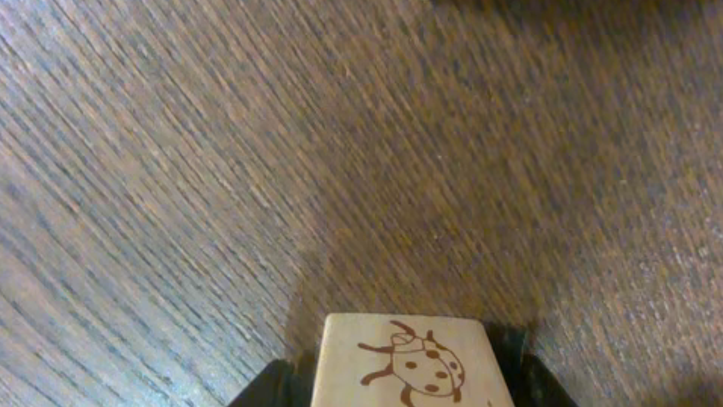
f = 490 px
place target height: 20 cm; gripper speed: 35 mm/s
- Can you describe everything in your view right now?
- I see a brown wood-grain surface with a pale block at the bottom edge that has a ladybug drawn on top. Dark gripper fingers are on either side of the block. There is also a dark shape at the top edge that I can't identify.
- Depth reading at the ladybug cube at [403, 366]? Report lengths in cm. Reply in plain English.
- Its depth is about 8.0 centimeters.
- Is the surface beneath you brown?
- Yes, the surface is brown.
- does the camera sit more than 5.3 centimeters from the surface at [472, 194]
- yes
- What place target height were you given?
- 20 cm
